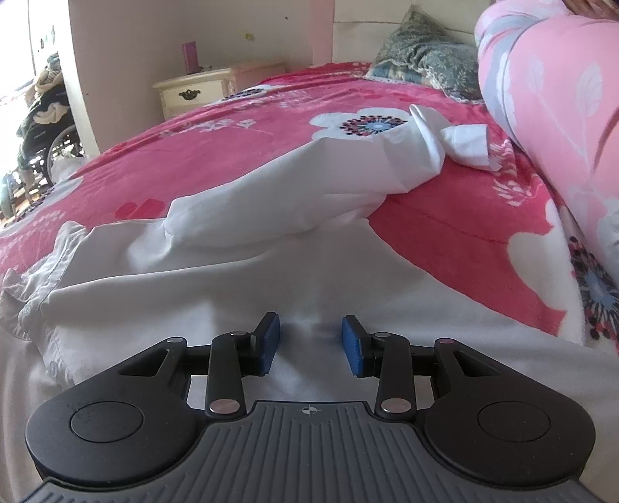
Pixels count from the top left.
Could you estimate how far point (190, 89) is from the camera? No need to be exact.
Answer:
101cm
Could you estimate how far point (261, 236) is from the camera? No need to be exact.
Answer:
18cm
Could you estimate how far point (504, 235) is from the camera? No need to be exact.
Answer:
21cm
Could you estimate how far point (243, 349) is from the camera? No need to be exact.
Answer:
10cm
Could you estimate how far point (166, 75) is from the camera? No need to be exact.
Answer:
117cm
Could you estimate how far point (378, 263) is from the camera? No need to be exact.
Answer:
17cm
